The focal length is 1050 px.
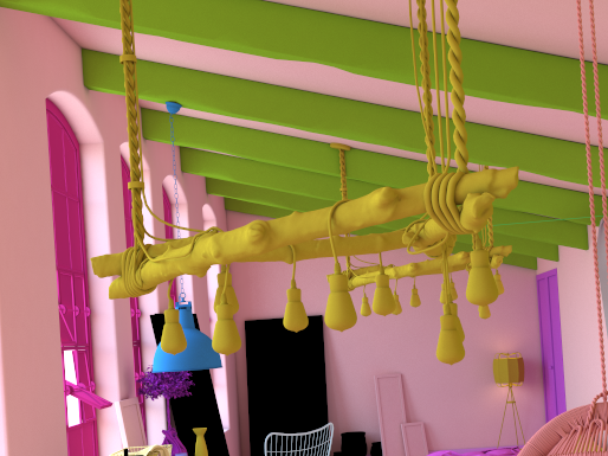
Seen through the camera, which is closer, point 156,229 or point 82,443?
point 82,443

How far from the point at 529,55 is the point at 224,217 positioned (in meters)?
9.95

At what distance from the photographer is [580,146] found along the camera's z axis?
769 centimetres

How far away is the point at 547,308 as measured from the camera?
14452mm

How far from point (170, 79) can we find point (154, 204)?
253 centimetres

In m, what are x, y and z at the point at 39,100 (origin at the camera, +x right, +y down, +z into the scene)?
(-1.68, -0.80, 6.83)

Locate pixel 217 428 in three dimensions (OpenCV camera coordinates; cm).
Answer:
(-89, 204, 1063)

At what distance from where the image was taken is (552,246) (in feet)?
44.1

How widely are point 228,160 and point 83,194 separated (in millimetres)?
3668

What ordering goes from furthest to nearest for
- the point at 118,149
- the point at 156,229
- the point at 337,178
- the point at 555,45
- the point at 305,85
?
1. the point at 337,178
2. the point at 156,229
3. the point at 118,149
4. the point at 305,85
5. the point at 555,45

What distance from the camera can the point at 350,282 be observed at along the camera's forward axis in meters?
9.60

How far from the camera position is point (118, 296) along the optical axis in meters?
4.31

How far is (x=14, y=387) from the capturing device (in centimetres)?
585

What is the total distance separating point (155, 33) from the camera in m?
5.97

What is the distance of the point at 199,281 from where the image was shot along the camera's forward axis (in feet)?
41.4

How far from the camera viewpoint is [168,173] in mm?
11169

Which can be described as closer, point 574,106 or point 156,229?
point 574,106

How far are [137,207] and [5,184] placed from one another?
207cm

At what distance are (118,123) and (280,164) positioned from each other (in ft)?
5.35

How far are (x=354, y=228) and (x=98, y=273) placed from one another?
1.40m

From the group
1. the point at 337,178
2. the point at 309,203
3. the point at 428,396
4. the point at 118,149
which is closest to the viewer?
the point at 118,149

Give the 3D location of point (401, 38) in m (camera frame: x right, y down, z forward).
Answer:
(0.53, -1.02, 5.79)

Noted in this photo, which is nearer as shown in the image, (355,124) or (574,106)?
(574,106)
